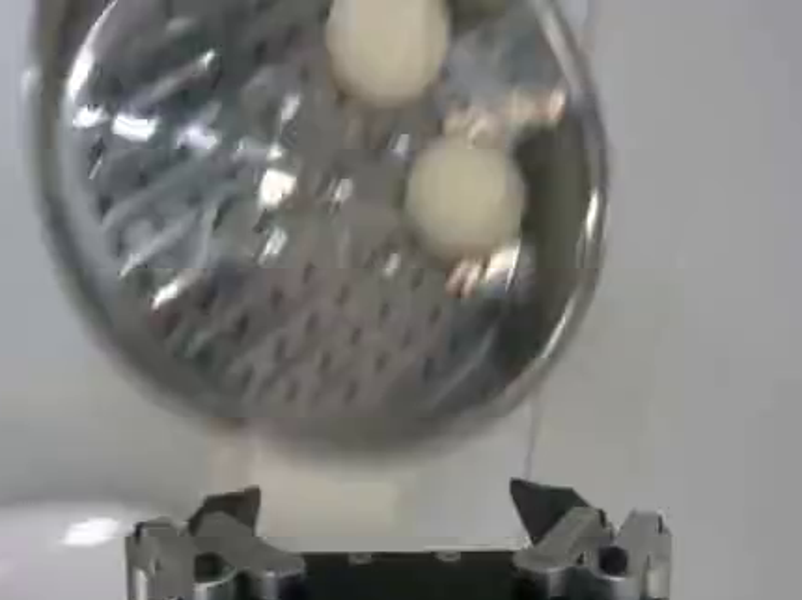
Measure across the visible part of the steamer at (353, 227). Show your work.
True size ≈ 28.6 cm
Edges: (49, 227), (601, 227)
Apparent size = 601 − 49 = 552 px
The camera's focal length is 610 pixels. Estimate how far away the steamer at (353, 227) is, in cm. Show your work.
Depth = focal length × true size ÷ apparent size = 610 × 28.6 ÷ 552 = 31.6 cm
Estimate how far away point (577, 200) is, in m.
0.352
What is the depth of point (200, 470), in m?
0.456
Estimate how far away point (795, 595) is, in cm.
62.8
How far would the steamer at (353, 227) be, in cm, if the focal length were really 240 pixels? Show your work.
Depth = focal length × true size ÷ apparent size = 240 × 28.6 ÷ 552 = 12.4 cm
